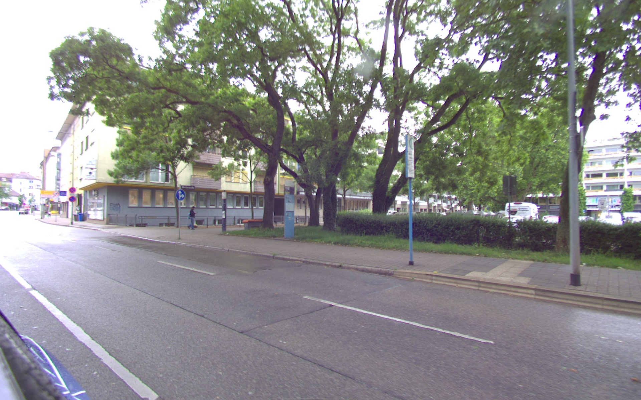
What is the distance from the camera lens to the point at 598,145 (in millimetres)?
79551

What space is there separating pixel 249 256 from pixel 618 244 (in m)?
11.8

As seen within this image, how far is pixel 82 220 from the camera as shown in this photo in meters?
41.7

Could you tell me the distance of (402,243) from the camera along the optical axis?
12891 millimetres

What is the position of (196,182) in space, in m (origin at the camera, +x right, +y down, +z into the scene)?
(-13.25, -1.79, 36.92)

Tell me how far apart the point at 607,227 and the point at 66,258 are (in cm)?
1694

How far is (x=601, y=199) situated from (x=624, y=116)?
1700 cm

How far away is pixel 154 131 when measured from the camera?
21299mm

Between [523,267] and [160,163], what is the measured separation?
93.5ft

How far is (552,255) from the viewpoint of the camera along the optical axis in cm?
985

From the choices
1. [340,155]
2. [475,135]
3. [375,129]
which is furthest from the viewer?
[475,135]

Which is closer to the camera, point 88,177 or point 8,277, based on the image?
point 8,277

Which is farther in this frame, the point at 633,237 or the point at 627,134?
the point at 627,134

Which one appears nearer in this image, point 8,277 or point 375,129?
point 8,277

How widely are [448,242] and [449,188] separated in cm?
958

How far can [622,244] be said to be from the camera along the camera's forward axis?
10.3 m

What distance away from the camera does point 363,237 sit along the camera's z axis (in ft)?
53.6

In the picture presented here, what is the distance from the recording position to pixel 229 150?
30.3m

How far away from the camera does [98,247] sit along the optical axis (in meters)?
14.0

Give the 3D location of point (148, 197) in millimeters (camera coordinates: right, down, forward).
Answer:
(-17368, -90, 34516)

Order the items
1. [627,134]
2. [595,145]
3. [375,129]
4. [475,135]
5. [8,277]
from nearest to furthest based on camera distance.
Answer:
[8,277]
[627,134]
[375,129]
[475,135]
[595,145]

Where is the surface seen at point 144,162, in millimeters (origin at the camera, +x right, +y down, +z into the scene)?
(-12383, -2589, 24107)

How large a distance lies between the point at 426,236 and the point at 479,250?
325cm
